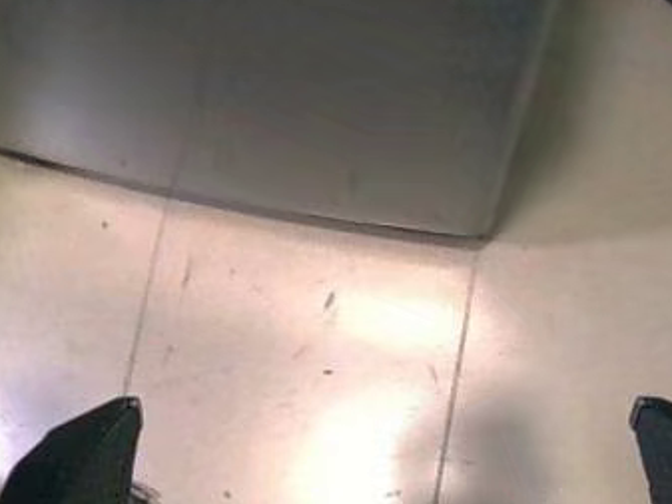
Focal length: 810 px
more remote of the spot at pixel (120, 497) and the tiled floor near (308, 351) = tiled floor near (308, 351)
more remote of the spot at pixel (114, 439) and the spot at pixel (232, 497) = spot at pixel (232, 497)
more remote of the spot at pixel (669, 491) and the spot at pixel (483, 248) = spot at pixel (483, 248)
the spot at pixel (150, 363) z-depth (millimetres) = 718
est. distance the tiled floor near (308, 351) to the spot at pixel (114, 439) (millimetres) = 599
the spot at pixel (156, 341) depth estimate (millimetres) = 723
